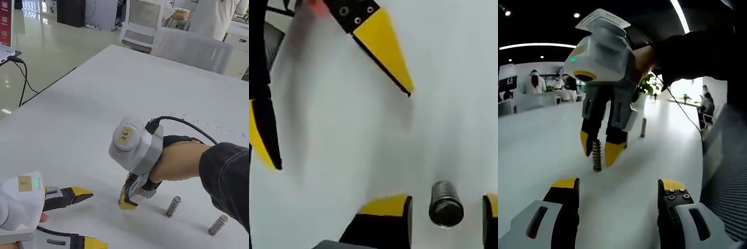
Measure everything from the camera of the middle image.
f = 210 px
Question: For the surface at <483, 21> and the surface at <372, 27>, whose distance to the camera is larger?
Answer: the surface at <483, 21>

Question: From where this photo was taken, how far away is the surface at <343, 9>?
Answer: roughly 10.6 centimeters

Question: Roughly how far is the surface at <300, 43> from the surface at <372, 27> in the actual scene?
Answer: roughly 11.5 centimeters

Question: Is the surface at <292, 237> farther from the camera than the surface at <300, 43>? Write 1 for yes and 0 for no.
Answer: 0

Question: Has the surface at <435, 124> got more than 6 centimeters of space between it and the camera? Write 1 for yes and 0 for no.
Answer: 1

Question: What depth does the camera see the surface at <335, 68> at?
Answer: roughly 17.4 centimeters

